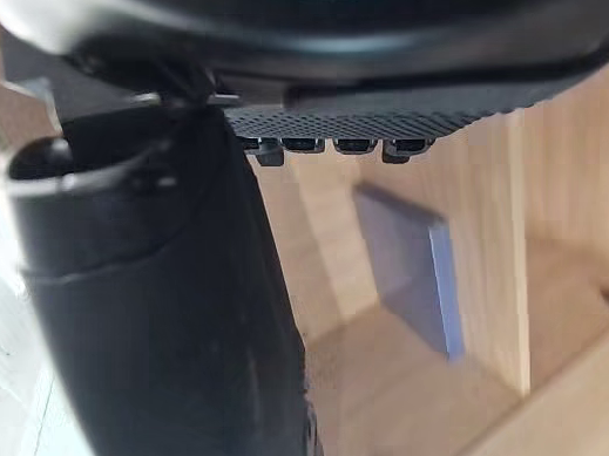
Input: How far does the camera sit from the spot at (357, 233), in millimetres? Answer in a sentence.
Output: The distance from the camera to the spot at (357, 233) is 702 millimetres.
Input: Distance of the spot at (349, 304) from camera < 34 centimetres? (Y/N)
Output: N
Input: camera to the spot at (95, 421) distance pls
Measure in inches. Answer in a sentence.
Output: In camera coordinates, the spot at (95, 421) has a depth of 2.1 inches.
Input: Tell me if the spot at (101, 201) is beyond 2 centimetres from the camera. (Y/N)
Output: Y
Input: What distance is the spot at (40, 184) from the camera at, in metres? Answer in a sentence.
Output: The distance between the lens and the spot at (40, 184) is 0.042 metres.
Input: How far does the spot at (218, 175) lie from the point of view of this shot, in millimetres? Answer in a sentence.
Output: The spot at (218, 175) appears at a camera distance of 53 millimetres.
